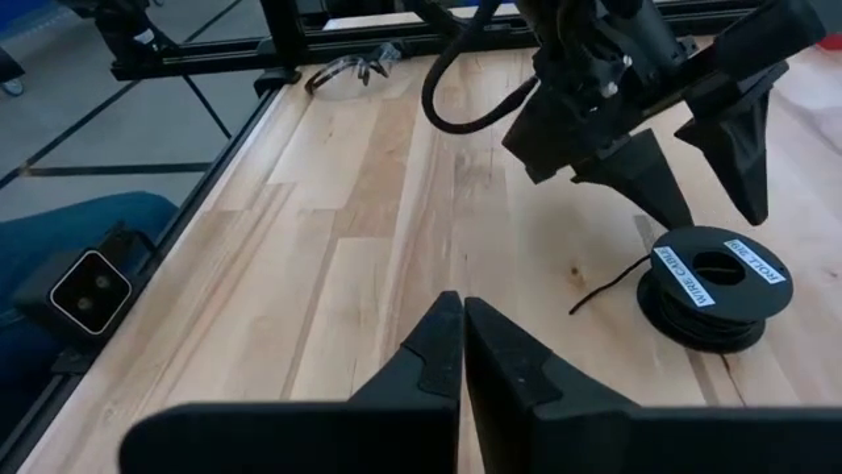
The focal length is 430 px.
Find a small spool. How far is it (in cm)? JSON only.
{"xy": [715, 289], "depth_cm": 22.6}
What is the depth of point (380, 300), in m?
0.28
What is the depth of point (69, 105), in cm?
247.7
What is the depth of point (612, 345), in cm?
24.4
